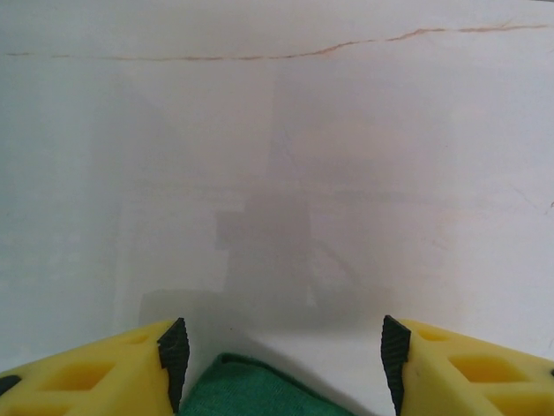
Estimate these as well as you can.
Does the surface at (153,200) lie beyond 20 centimetres of the camera?
No
Is the separation between the surface at (334,146) and the camera under 6 centimetres?
No
Say the depth of the surface at (233,80). Reply in plain English.
The camera is 11.1 centimetres from the surface at (233,80).
How far from the surface at (233,80) is the surface at (334,146)? Reply in plain English.
My estimate is 3.9 centimetres.
what is distance of the surface at (279,32) to the camera
Reply in plain English.
About 11.2 centimetres from the camera.
